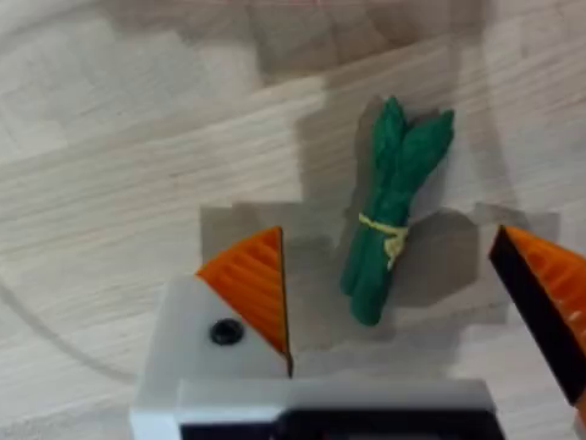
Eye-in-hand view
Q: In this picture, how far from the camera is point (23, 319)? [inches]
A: 9.2
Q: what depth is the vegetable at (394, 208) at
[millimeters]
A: 198
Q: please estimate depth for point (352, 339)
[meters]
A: 0.243
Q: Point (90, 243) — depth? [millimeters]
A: 222
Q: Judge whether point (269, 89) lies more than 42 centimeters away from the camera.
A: No.
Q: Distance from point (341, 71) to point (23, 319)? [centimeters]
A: 20.6
